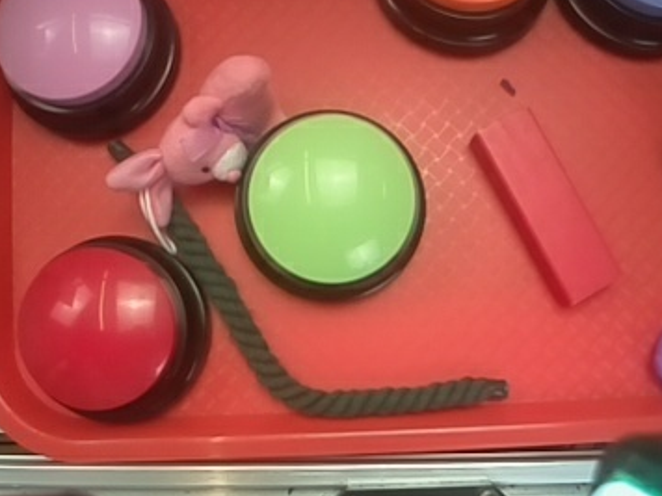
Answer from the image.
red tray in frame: yes
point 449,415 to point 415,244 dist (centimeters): 8.7
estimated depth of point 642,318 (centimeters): 29.5
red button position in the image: 105,326
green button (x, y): 333,199
